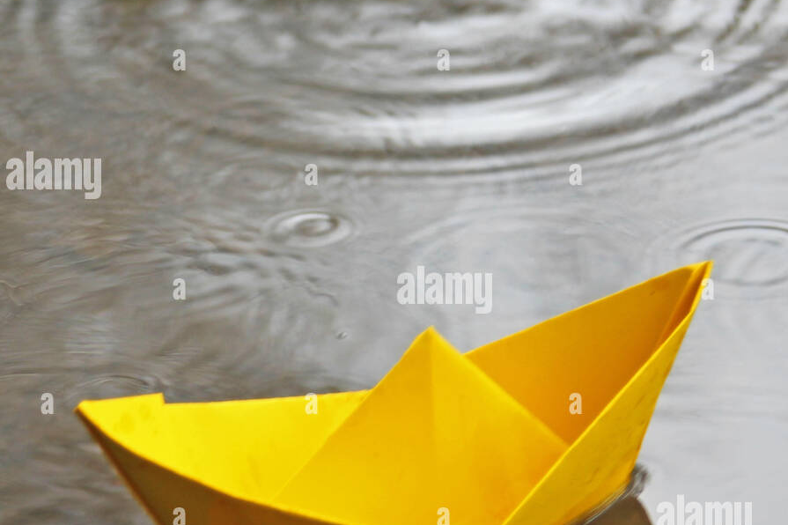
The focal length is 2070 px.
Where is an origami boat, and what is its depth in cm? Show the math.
Position in the image: (410, 449)
Edge pixels: (150, 513), (669, 371)
Span in pixels = √((669 - 150)² + (513 - 371)²) = 538 px
Real span ≈ 16.5 cm
Depth = focal length · real span / span in pixels = 2070 · 16.5 / 538 = 63.5 cm
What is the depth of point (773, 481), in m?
0.682
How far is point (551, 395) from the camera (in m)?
0.658
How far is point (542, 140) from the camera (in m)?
0.875
